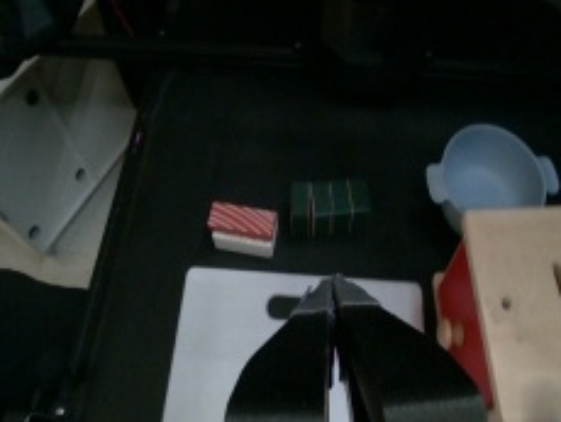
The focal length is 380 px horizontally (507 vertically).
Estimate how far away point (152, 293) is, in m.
0.43
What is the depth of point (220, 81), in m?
0.56
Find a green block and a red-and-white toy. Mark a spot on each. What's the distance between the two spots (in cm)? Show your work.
Green block: pixel (330, 203), depth: about 44.4 cm
Red-and-white toy: pixel (240, 225), depth: about 43.5 cm
Offset across the image: about 10.5 cm
Depth offset = 44.4 - 43.5 = 0.9 cm
Total distance = sqrt(offset across the image^2 + depth offset^2) = sqrt(10.5^2 + 0.9^2) = 10.5 cm
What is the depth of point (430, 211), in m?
0.47
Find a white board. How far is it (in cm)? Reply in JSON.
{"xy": [198, 418], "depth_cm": 38.1}
